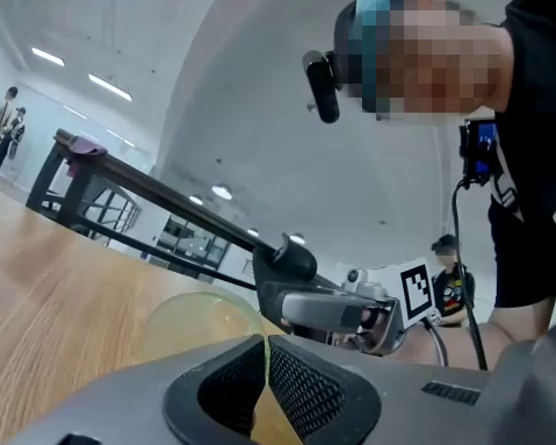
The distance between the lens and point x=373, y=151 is 2.14 meters.
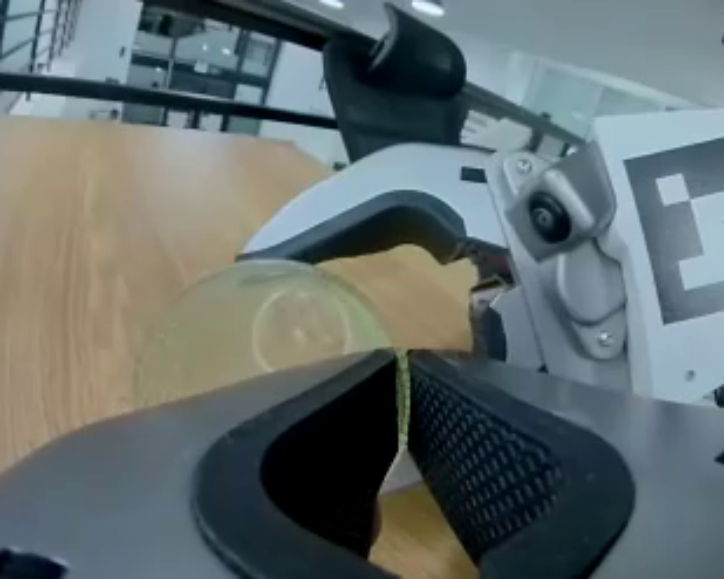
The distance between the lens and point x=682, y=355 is 0.09 meters.
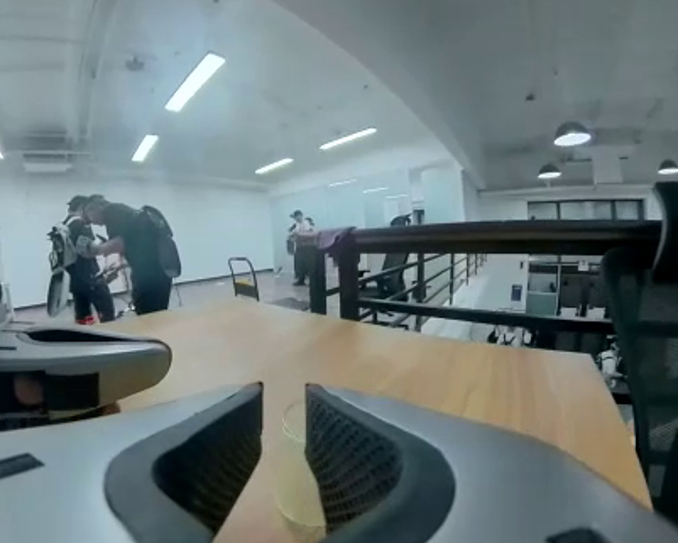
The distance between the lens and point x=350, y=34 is 1.16 meters.
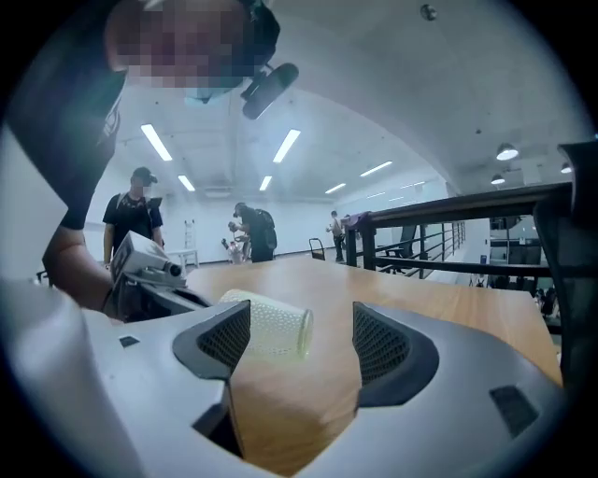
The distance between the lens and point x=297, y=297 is 0.41 meters.
